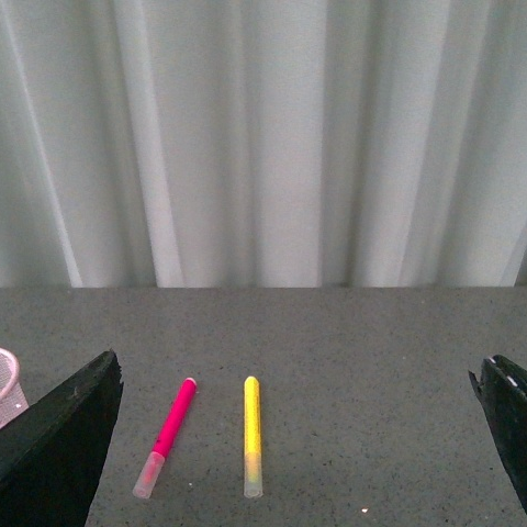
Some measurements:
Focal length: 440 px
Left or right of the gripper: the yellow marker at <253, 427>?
left
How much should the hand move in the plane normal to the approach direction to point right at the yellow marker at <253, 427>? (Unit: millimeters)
left 13 millimeters, down 264 millimeters
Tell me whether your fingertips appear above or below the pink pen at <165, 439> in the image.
above
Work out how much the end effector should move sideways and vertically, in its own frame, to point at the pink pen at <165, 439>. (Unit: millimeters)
left 93 millimeters, down 266 millimeters
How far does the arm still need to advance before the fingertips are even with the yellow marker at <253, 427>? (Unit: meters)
0.204 meters
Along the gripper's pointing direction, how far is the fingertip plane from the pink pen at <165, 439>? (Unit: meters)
0.192 meters
